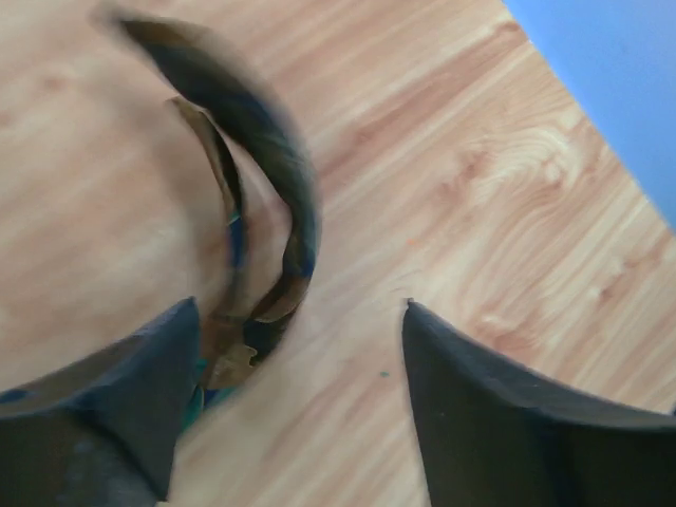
- What is the depth value of the spot at pixel column 296, row 431? No need to be exact. Tell me briefly.
- It's roughly 22 cm from the lens.
- depth from camera for the spot at pixel column 359, row 75
No need to be exact. Tell me briefly.
- Estimated at 26 cm.
- How far does the camera sit from the spot at pixel column 363, row 360? No need to be exact. Tell me briefly.
- I'd say 24 cm.
- How far does the spot at pixel column 43, row 214 lie from the point of view of this shot? No need to be exact. Tell me briefly.
- That's 20 cm.
